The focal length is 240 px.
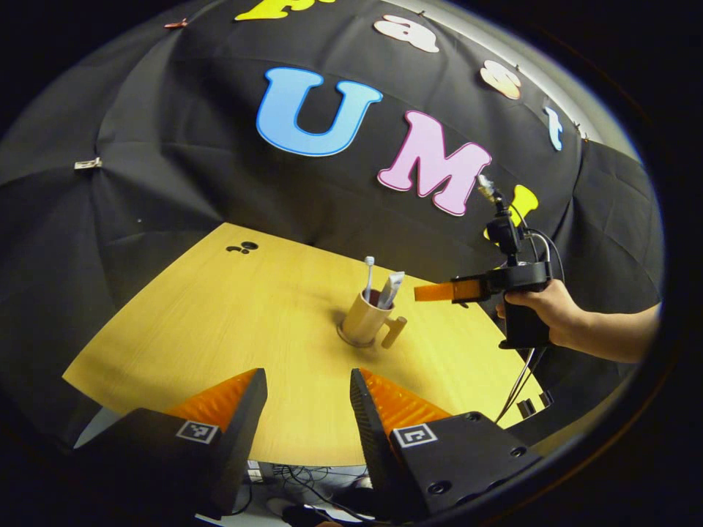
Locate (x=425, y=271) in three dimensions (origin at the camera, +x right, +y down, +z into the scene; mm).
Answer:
(302, 36, 916)

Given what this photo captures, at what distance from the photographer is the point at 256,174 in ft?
2.05

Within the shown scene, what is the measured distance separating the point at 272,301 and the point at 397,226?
511mm

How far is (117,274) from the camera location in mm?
455

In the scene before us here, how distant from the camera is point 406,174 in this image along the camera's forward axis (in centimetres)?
68.3

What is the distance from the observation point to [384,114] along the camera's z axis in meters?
0.56

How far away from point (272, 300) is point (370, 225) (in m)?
0.45

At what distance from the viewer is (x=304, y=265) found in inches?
27.65

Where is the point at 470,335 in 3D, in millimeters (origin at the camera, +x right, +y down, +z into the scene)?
(417, 270, 697)

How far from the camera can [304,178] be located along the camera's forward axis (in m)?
0.66

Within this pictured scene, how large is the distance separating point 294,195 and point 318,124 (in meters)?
0.26

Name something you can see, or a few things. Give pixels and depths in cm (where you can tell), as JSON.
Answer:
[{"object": "wooden desktop", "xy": [197, 329], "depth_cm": 32.1}, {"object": "white toothpaste tube", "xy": [392, 288], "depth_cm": 44.3}, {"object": "white toothbrush", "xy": [370, 263]}, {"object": "beige cup", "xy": [362, 322], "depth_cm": 45.2}]

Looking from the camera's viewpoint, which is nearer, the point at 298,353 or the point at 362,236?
the point at 298,353

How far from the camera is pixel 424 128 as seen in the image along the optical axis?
59.7cm

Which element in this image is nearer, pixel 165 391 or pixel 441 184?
pixel 165 391

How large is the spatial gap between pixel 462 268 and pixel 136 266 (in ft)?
4.04

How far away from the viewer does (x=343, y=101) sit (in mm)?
516

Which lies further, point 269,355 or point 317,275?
point 317,275
